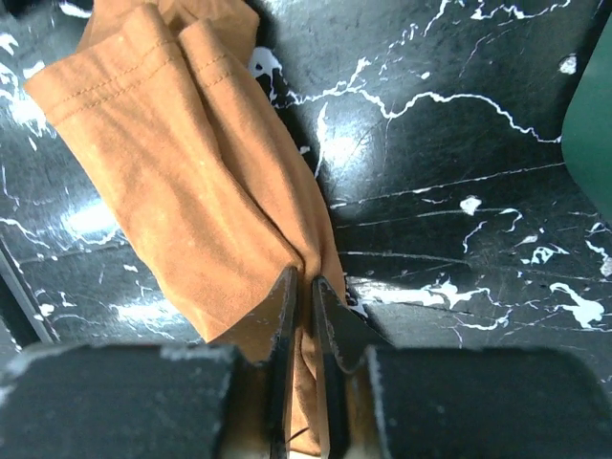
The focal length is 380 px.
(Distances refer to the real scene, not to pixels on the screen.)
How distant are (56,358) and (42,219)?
8.30 inches

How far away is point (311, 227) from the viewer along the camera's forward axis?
5.11 inches

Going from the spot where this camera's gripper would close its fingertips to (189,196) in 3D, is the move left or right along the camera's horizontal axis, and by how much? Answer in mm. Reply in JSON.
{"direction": "left", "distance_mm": 42}

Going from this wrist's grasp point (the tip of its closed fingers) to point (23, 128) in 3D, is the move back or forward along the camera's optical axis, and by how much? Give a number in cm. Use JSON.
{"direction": "forward", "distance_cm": 3.4}

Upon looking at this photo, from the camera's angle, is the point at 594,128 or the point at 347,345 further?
the point at 594,128

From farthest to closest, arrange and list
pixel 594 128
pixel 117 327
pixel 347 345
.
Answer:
1. pixel 117 327
2. pixel 594 128
3. pixel 347 345

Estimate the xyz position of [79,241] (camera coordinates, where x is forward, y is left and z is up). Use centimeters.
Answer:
(20.0, 12.4, -0.4)

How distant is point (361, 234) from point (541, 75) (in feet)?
0.253

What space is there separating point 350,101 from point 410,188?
1.47 inches

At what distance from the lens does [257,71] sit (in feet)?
0.445

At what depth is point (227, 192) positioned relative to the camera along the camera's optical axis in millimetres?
127

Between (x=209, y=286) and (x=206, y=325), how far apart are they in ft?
0.069

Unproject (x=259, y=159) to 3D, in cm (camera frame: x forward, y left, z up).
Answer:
(12.2, 1.6, 2.4)

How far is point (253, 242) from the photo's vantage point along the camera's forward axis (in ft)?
0.435

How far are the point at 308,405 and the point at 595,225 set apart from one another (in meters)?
0.116

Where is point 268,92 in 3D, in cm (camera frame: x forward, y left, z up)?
(13.8, 1.5, 5.2)

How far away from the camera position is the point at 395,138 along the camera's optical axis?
12.9 cm

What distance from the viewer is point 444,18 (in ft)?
0.368

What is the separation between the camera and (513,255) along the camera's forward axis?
13.2 cm

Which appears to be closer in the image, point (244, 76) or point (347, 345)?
point (347, 345)

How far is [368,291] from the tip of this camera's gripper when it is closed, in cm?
2.7

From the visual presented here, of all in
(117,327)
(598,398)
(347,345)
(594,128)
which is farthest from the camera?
(117,327)

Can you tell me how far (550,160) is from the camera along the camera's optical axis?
0.384 feet

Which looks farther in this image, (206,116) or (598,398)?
(206,116)

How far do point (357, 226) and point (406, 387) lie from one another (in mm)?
110

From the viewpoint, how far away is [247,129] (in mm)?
120

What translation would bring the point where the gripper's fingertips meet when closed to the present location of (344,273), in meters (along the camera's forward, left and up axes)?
(0.006, -0.016, 0.003)
